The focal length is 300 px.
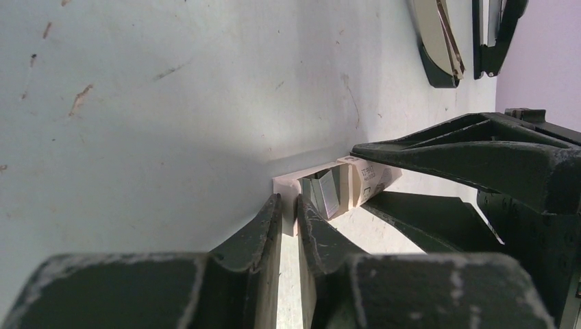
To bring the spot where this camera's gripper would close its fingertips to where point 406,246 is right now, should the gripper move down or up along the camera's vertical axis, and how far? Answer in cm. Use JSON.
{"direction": "down", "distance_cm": 6.6}

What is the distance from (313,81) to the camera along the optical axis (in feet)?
0.569

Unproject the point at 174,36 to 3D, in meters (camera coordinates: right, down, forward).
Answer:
(-0.045, -0.049, 0.111)

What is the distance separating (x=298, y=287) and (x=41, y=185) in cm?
13.7

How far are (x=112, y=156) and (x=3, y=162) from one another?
0.026 meters

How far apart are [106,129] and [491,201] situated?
0.189 meters

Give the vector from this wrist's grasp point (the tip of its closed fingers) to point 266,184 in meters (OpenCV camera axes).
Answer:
(-0.011, -0.008, 0.002)

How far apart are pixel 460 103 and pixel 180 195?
1.409 ft

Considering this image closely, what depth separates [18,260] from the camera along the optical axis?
0.082 metres

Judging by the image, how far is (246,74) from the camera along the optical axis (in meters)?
0.137

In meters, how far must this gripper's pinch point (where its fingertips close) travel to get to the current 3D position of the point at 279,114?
0.045

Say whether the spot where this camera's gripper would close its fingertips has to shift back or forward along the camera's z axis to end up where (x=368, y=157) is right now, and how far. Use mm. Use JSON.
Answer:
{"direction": "forward", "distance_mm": 34}

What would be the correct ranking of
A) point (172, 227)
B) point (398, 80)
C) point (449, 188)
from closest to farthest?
point (172, 227), point (398, 80), point (449, 188)

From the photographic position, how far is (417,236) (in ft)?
0.537

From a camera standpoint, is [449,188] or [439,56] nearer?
[439,56]

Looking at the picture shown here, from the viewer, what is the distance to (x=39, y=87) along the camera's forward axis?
8.3 centimetres

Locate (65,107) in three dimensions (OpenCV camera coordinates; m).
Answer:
(-0.068, -0.017, 0.088)

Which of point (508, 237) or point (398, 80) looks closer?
point (508, 237)

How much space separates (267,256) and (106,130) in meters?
0.068

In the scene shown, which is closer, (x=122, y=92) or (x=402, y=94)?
(x=122, y=92)

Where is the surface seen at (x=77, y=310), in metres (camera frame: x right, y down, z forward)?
(-0.022, 0.015, 0.030)

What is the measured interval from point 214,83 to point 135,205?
57 millimetres

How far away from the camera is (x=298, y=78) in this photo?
16.4 cm

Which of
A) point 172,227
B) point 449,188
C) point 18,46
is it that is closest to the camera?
point 18,46

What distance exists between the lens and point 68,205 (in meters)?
0.090

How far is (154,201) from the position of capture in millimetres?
109

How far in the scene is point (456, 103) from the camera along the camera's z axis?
1.327 feet
